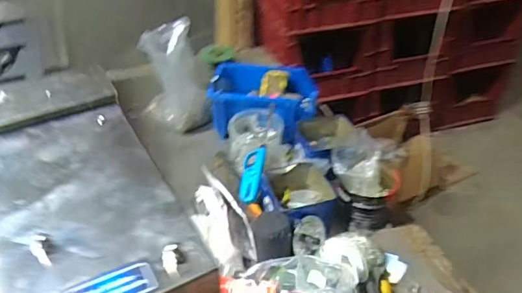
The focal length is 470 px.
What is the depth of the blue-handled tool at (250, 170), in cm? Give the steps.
Edges: (255, 148), (248, 203)
True span parallel to the image plane: about 11.1 cm
Span in pixels = sqrt((255 - 248)^2 + (203 - 148)^2) = 55 px
Depth = focal length * true span / span in pixels = 470 * 11.1 / 55 = 94.9 cm
